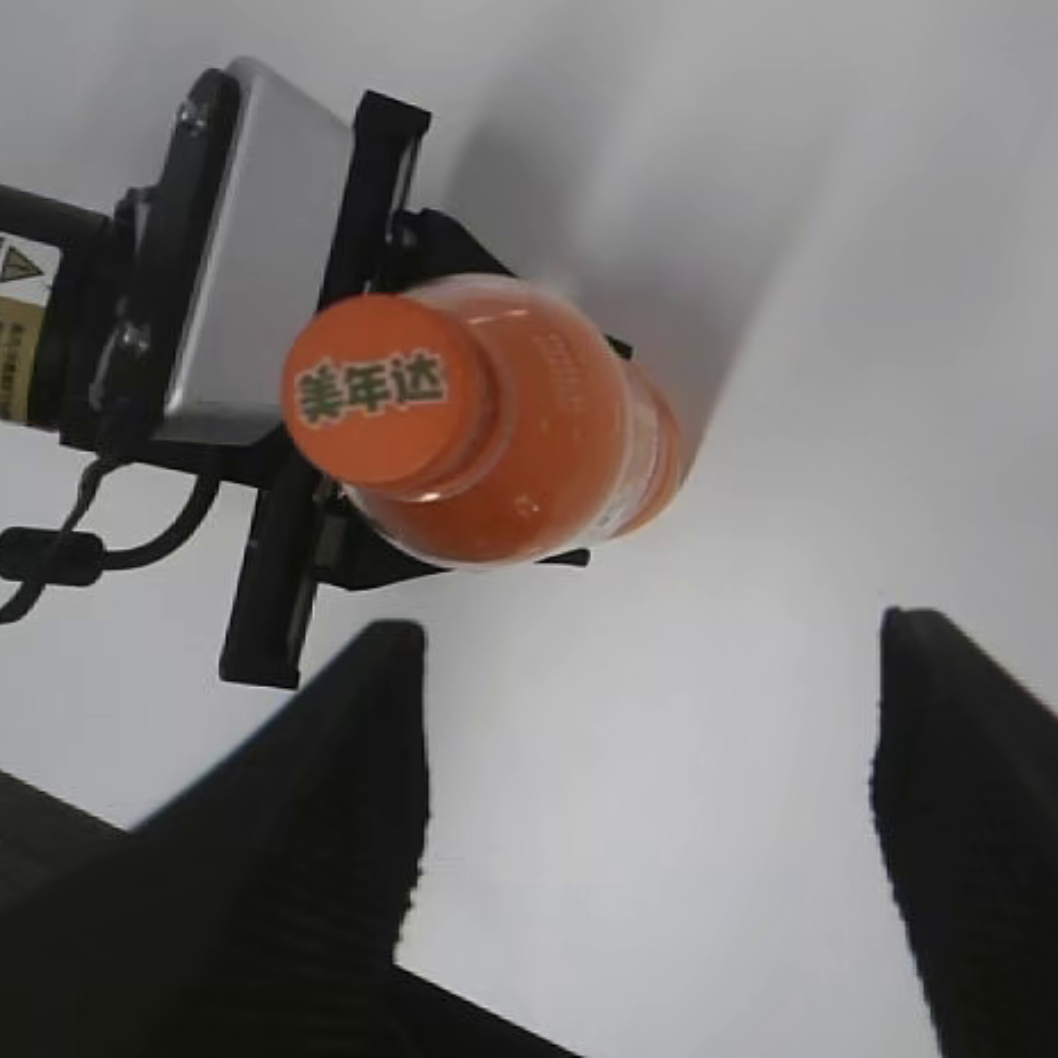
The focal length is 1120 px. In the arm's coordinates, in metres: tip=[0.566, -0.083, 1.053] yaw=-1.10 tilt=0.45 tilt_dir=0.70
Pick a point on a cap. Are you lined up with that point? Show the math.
Cap: pixel (381, 391)
Where the gripper would land: (724, 548)
Offset right in the picture ≈ -0.044 m
Offset up in the picture ≈ 0.038 m
Picture right, in the arm's axes = (cos(yaw), sin(yaw)) = (cos(-1.10), sin(-1.10)) = (0.454, -0.891)
Picture up, in the arm's axes = (-sin(yaw), cos(yaw)) = (0.891, 0.454)
Move = offset right × picture right + offset up × picture up = -0.044 × (0.454, -0.891) + 0.038 × (0.891, 0.454) = (0.014, 0.056) m
Goal = tip + move = (0.566, -0.083) + (0.014, 0.056) = (0.580, -0.027) m
Length of the move = √(0.014² + 0.056²) = 0.058 m
Lined up (within 0.02 m)? 0.058 ≥ 0.02, so no
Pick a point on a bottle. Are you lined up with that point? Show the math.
Bottle: pixel (468, 407)
Where the gripper would land: (724, 548)
Offset right in the picture ≈ -0.032 m
Offset up in the picture ≈ 0.035 m
Picture right, in the arm's axes = (cos(yaw), sin(yaw)) = (cos(-1.10), sin(-1.10)) = (0.454, -0.891)
Picture up, in the arm's axes = (-sin(yaw), cos(yaw)) = (0.891, 0.454)
Move = offset right × picture right + offset up × picture up = -0.032 × (0.454, -0.891) + 0.035 × (0.891, 0.454) = (0.017, 0.044) m
Goal = tip + move = (0.566, -0.083) + (0.017, 0.044) = (0.583, -0.039) m
Length of the move = √(0.017² + 0.044²) = 0.047 m
Lined up (within 0.02 m)? 0.047 ≥ 0.02, so no
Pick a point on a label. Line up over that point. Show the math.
Label: pixel (17, 270)
Where the gripper would land: (724, 548)
Offset right in the picture ≈ -0.155 m
Offset up in the picture ≈ 0.072 m
Picture right, in the arm's axes = (cos(yaw), sin(yaw)) = (cos(-1.10), sin(-1.10)) = (0.454, -0.891)
Picture up, in the arm's axes = (-sin(yaw), cos(yaw)) = (0.891, 0.454)
Move = offset right × picture right + offset up × picture up = -0.155 × (0.454, -0.891) + 0.072 × (0.891, 0.454) = (-0.006, 0.171) m
Goal = tip + move = (0.566, -0.083) + (-0.006, 0.171) = (0.560, 0.088) m
Length of the move = √((-0.006)² + 0.171²) = 0.171 m
Lined up to begin with (within 0.02 m)? 0.171 ≥ 0.02, so no
